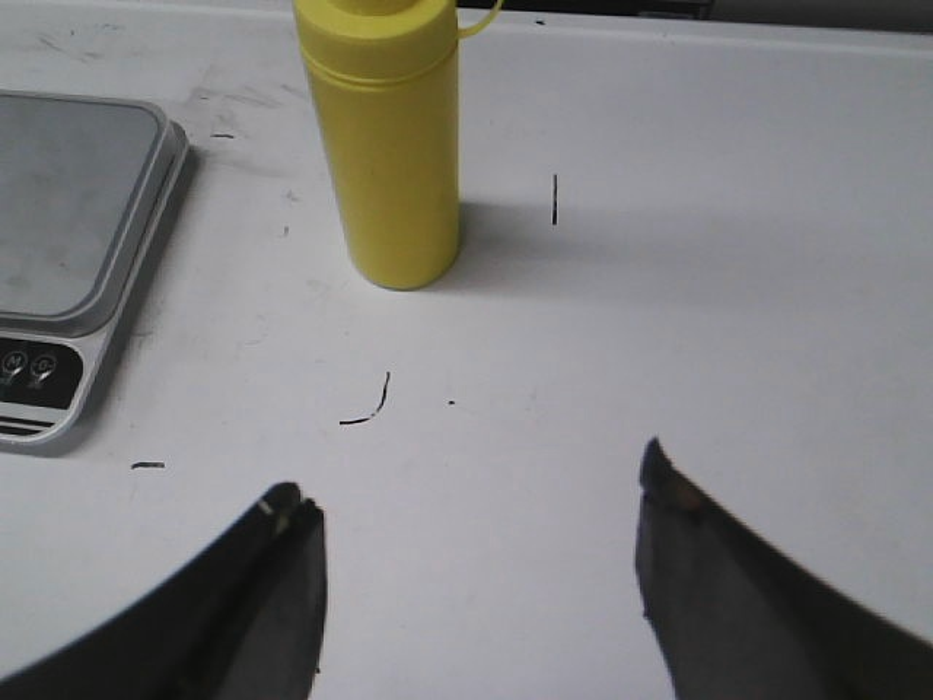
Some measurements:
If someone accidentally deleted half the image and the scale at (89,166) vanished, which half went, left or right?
left
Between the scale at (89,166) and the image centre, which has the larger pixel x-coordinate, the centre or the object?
the centre
